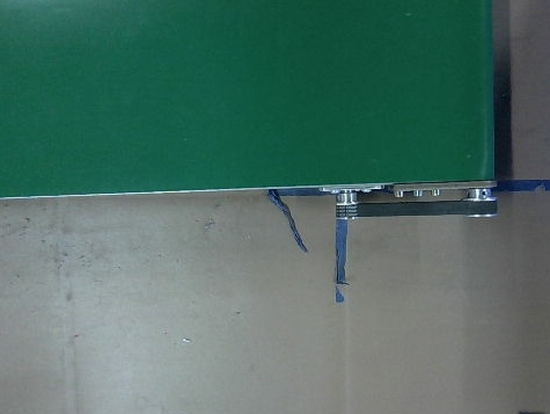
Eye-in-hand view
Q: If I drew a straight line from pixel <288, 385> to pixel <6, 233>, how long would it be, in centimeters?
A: 29
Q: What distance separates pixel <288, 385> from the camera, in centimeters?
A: 49
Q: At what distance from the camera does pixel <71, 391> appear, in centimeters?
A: 50
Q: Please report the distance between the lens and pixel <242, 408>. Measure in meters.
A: 0.49
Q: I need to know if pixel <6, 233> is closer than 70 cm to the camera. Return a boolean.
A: true
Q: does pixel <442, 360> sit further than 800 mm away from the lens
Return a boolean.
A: false
